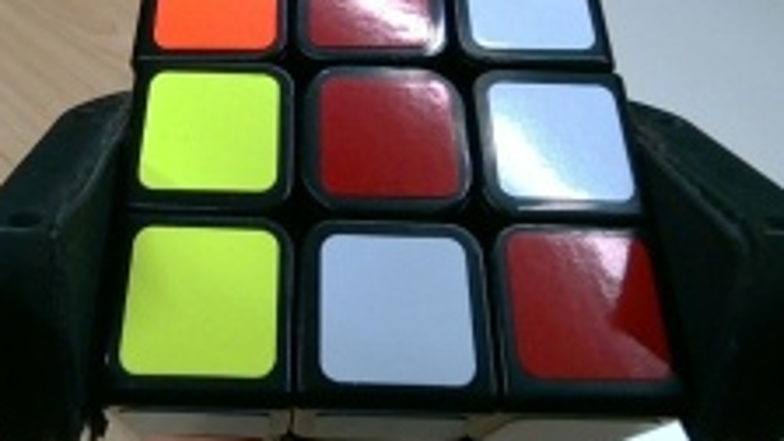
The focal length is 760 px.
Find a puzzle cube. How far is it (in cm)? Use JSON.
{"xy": [400, 176], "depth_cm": 8.7}
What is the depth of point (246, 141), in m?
0.089
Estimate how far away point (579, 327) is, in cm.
7.8
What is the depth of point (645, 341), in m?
0.078
